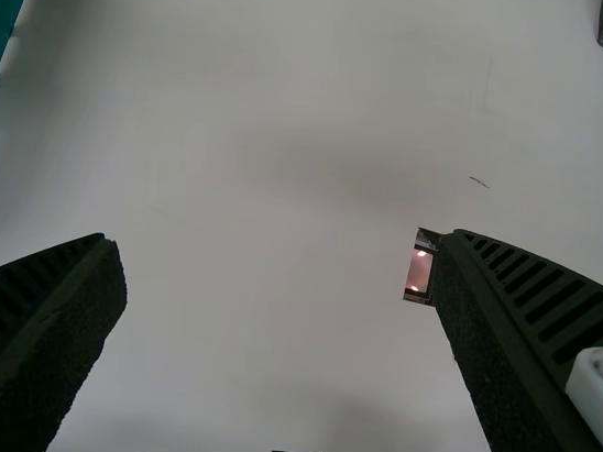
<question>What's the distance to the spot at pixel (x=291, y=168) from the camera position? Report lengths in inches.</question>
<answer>About 12.5in.</answer>
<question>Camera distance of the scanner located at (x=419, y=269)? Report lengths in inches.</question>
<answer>About 13.7in.</answer>
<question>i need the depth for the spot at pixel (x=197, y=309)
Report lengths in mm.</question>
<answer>About 293mm.</answer>
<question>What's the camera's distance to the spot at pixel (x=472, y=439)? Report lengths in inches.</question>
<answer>About 14.0in.</answer>
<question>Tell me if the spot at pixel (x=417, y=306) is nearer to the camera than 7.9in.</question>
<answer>No.</answer>
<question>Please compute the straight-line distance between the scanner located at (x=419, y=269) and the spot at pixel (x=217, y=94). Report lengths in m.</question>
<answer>About 0.208m.</answer>
